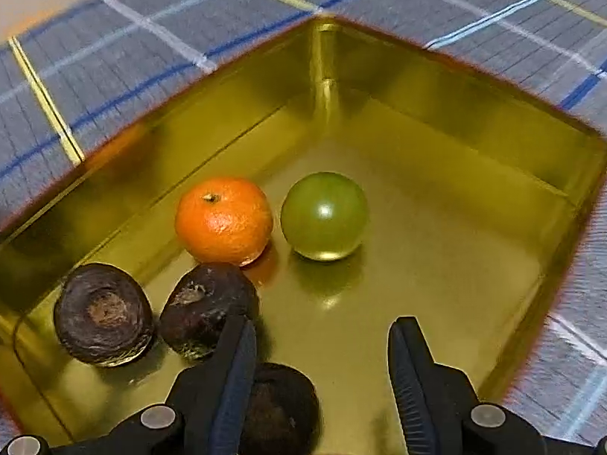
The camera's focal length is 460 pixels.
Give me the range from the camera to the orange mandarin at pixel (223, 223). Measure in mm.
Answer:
Approx. 176 mm
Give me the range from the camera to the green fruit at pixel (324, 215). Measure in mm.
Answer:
Approx. 178 mm
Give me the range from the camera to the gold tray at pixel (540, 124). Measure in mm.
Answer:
Approx. 198 mm
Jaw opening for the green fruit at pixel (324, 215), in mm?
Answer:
Approx. 36 mm
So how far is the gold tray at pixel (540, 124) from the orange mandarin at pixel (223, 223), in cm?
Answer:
Approx. 15.1 cm
